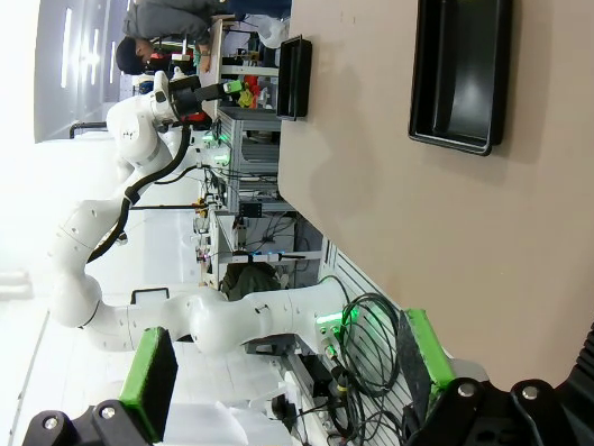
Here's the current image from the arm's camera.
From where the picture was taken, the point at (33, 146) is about 3.51 m away.
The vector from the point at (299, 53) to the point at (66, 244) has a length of 0.65 m.
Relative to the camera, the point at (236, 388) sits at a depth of 3.36 m.
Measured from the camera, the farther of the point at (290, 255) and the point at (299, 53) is the point at (290, 255).
